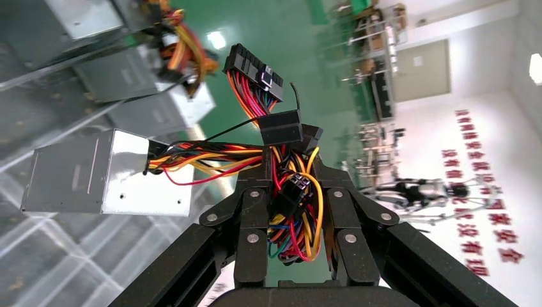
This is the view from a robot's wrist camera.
(1) depth of the spot at <341, 179> relative to the spot at <345, 210>, how much more
Solution: The depth of the spot at <341, 179> exceeds that of the spot at <345, 210> by 2.4 cm.
(2) Check whether the spot at <17, 102> lies at a greater depth than the spot at <358, 223>. Answer yes or no.
Solution: Yes.
(3) The spot at <402, 235> vs the spot at <23, 41>: is the first one nearer the camera? Answer yes or no.
Solution: Yes.
(4) Estimate the real-world distance between the spot at <341, 179> and the spot at <358, 223>.
Solution: The segment joining the spot at <341, 179> and the spot at <358, 223> has a length of 3.3 cm.
(5) Depth estimate for the spot at <341, 258>, please.
Solution: From the lens, the spot at <341, 258> is about 8.0 cm away.
